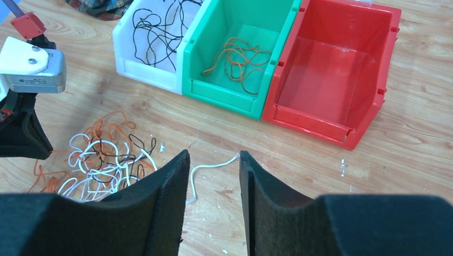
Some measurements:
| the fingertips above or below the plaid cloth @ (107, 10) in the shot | below |
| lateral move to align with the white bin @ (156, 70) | 4 inches to the left |
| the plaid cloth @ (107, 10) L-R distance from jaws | 9 inches to the left |
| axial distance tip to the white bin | 8 inches |
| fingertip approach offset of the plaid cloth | 15 inches |
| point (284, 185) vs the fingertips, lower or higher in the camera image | lower |
